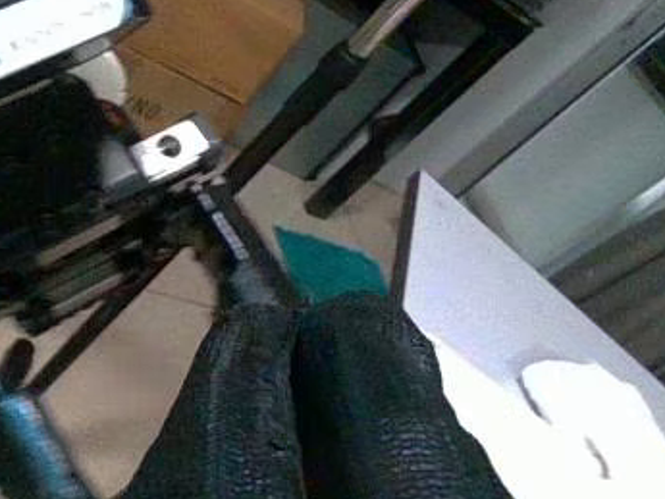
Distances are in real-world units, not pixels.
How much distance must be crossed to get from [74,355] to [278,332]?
79.3 centimetres

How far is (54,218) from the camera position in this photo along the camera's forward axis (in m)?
0.142

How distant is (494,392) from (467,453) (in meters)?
0.439

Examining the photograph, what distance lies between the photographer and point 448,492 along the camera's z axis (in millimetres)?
62

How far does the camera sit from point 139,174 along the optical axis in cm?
15.0

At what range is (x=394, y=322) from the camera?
8.5 cm

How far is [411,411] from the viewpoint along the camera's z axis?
2.74 inches

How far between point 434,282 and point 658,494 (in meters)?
0.192

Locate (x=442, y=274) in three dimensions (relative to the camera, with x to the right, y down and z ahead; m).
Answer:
(0.078, 0.018, 0.588)

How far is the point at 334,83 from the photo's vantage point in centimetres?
67.5

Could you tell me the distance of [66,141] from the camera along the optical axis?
145mm

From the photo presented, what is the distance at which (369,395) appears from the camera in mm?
71

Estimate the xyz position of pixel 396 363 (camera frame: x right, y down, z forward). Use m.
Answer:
(0.006, 0.011, 0.076)

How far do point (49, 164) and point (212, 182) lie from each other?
3.9 cm

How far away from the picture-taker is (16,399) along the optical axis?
0.144m

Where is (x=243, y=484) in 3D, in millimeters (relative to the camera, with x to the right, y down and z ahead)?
(-7, 18, 60)
